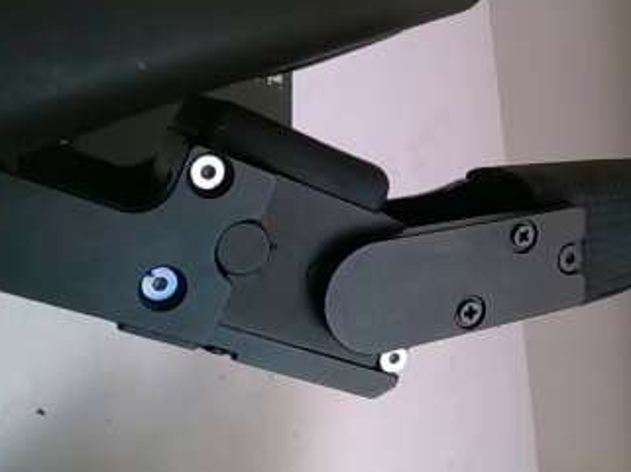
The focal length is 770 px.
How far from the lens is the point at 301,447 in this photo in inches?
10.08

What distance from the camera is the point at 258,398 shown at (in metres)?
0.234

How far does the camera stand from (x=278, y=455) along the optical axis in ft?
0.800

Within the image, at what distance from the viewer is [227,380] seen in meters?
0.221

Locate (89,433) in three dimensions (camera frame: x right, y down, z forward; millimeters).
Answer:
(-47, 42, 177)

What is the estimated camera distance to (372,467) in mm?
304

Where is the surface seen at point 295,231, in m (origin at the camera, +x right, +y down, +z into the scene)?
(-0.002, -0.001, 0.083)

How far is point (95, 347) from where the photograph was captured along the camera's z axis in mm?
178

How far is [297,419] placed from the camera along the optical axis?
10.04 inches

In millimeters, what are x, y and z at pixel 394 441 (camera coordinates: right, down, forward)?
(33, 83, 322)

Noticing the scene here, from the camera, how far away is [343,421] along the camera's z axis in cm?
28.3

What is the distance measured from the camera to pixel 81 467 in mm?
174
